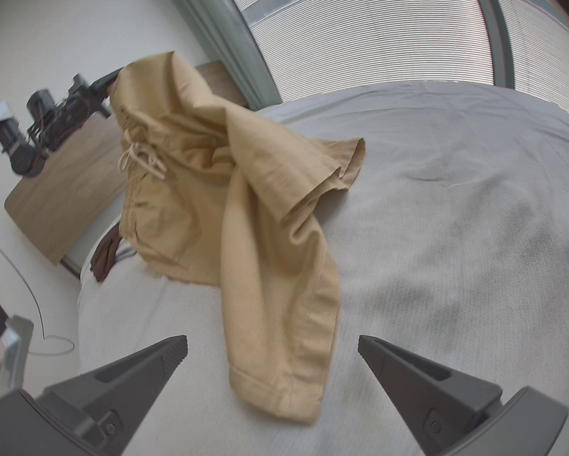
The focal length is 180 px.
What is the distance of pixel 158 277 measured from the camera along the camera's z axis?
230 millimetres

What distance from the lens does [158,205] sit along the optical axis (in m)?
0.24

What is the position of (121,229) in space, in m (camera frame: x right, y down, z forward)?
(-0.274, -0.004, 0.243)

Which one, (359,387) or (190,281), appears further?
(190,281)

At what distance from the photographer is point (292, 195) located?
0.426ft

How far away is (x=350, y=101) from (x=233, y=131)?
0.57 metres

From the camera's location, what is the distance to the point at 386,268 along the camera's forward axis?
0.408 feet

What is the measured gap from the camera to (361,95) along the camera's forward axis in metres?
0.57

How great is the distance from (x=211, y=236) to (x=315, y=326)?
18.5 centimetres

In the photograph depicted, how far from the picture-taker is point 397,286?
11.1 centimetres

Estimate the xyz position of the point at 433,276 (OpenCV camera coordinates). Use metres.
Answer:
(0.103, 0.030, 0.104)

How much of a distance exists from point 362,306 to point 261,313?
69 mm

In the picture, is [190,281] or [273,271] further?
[190,281]

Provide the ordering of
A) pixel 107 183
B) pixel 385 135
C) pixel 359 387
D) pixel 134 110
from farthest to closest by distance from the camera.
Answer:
pixel 107 183 → pixel 385 135 → pixel 134 110 → pixel 359 387

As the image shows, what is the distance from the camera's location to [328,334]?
0.11m

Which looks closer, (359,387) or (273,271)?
(359,387)

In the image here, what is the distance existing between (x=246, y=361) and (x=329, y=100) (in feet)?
2.74

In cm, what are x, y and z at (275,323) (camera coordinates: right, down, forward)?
(-0.6, 6.9, 12.3)

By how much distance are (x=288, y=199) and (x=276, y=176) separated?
0.02m

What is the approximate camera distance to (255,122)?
166 mm

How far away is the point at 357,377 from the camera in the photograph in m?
0.08

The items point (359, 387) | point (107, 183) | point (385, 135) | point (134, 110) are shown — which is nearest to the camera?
point (359, 387)

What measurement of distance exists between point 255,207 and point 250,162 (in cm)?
3.9
